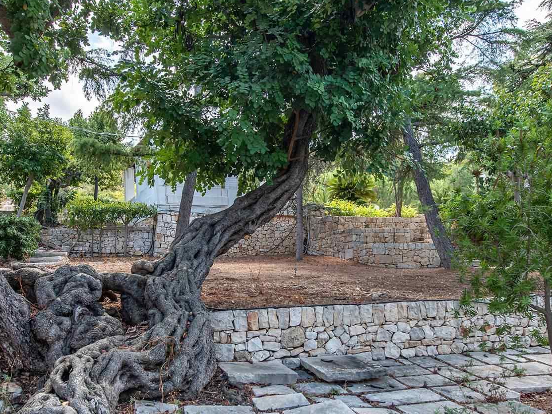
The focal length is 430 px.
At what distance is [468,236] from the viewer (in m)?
3.55

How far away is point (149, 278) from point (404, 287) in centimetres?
421

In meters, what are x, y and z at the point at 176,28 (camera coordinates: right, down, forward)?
(-1.21, -2.13, 5.35)

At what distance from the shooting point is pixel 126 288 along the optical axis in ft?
14.3

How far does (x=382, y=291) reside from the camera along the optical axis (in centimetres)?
641

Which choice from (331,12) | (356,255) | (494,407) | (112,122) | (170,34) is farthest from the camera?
(356,255)

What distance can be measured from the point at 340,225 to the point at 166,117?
8.09m

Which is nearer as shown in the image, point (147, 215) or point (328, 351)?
point (328, 351)

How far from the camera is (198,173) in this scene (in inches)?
217

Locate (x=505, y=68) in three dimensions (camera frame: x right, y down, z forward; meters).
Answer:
(4.25, -2.53, 8.56)

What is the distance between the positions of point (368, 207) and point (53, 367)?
13.1 m

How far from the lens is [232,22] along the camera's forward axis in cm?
498

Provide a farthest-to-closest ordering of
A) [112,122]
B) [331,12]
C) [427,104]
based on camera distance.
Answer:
1. [112,122]
2. [427,104]
3. [331,12]

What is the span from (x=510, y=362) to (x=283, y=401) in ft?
9.86

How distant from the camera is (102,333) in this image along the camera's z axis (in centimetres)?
370

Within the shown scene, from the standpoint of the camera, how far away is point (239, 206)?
5.20m

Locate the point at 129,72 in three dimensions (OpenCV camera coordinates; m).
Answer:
(-1.63, -1.46, 4.83)

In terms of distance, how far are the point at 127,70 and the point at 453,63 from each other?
4781mm

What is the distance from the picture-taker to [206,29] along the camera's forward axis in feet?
17.4

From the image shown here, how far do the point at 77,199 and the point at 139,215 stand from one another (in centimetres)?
407

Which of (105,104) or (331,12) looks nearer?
(331,12)

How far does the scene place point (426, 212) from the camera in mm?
9941

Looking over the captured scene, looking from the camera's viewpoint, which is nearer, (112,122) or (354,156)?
(354,156)
